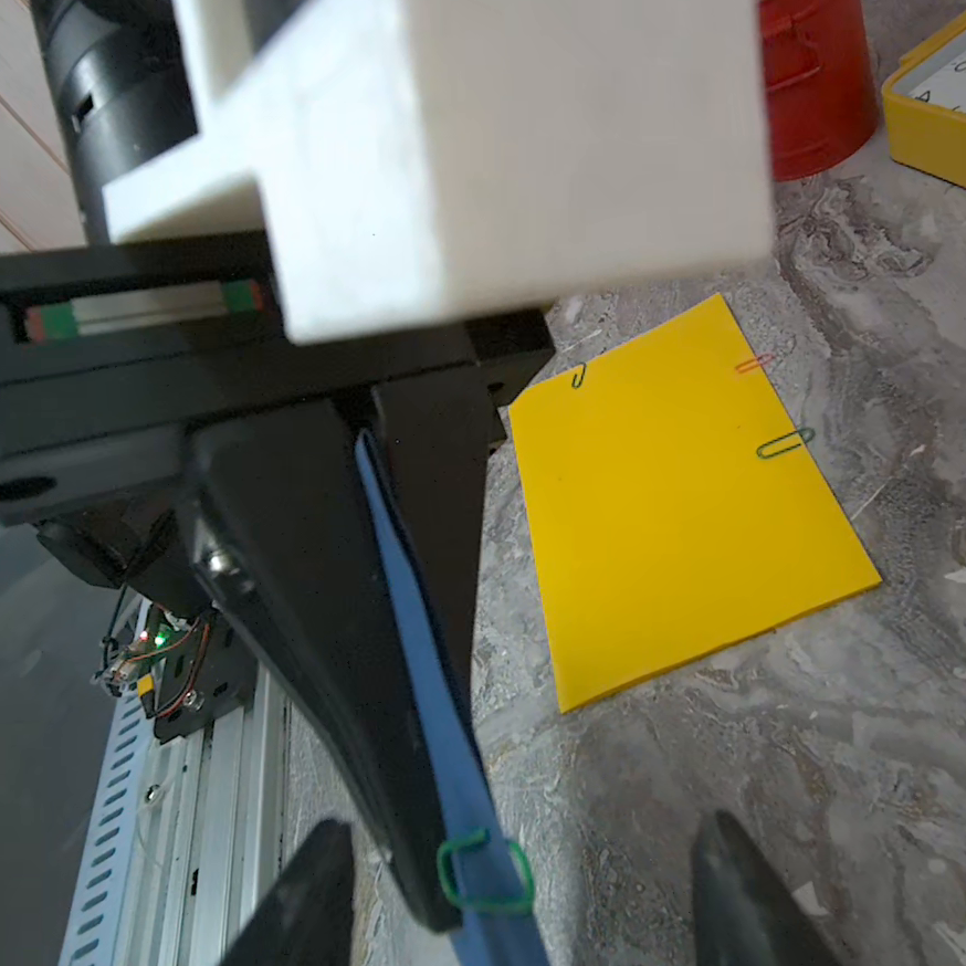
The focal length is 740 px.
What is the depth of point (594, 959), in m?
0.28
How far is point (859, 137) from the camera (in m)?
0.48
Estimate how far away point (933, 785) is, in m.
0.26
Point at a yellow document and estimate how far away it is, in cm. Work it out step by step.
Pixel: (693, 531)
Edges: (533, 548), (801, 439)
Span in the image = √((801 − 533)² + (548 − 439)²) = 289 px
Actual span ≈ 15.1 cm
Depth = focal length × actual span / span in the image = 740 × 15.1 / 289 = 38.7 cm
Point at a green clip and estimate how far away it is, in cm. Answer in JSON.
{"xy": [479, 839], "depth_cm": 10.2}
